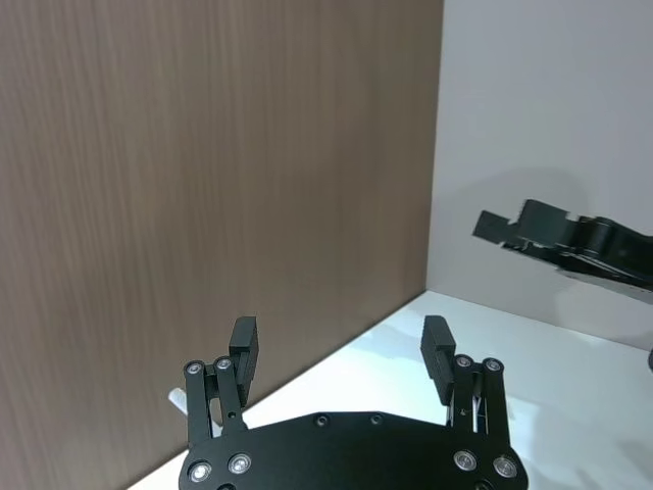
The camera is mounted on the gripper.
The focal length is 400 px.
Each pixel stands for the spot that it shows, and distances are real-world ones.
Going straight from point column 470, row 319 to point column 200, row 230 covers 536mm.
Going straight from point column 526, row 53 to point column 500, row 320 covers 443mm.
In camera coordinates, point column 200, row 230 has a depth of 384mm.
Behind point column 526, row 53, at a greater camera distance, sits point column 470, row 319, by 137mm.
